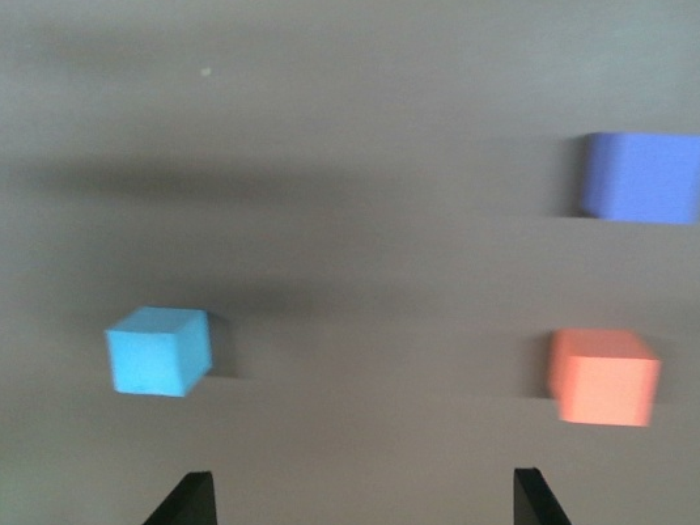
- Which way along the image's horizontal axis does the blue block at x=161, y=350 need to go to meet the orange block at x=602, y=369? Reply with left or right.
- right
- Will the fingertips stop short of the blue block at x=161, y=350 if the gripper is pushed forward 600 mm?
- no
